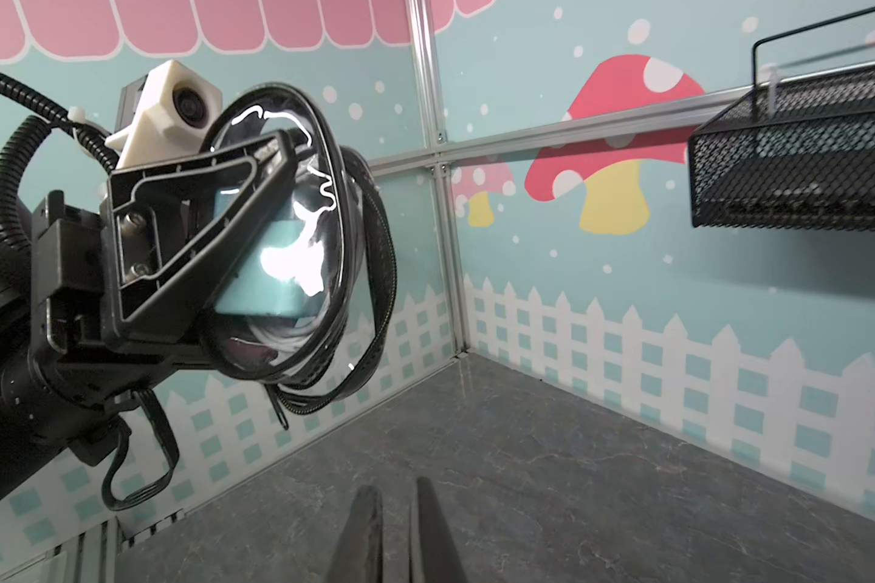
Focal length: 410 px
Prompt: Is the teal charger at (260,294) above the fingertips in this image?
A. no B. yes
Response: B.

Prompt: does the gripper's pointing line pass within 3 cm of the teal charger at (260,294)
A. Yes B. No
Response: B.

